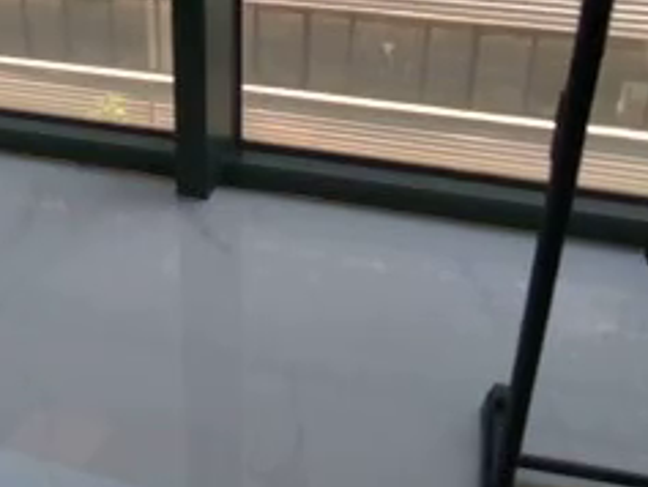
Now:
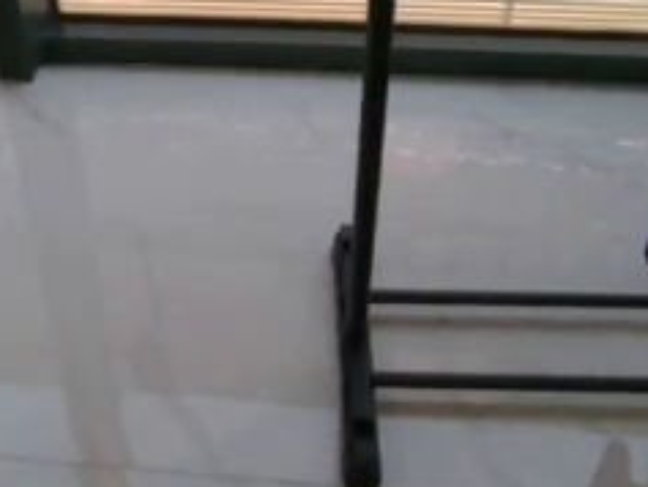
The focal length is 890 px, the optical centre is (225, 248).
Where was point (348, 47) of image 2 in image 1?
[514, 203]
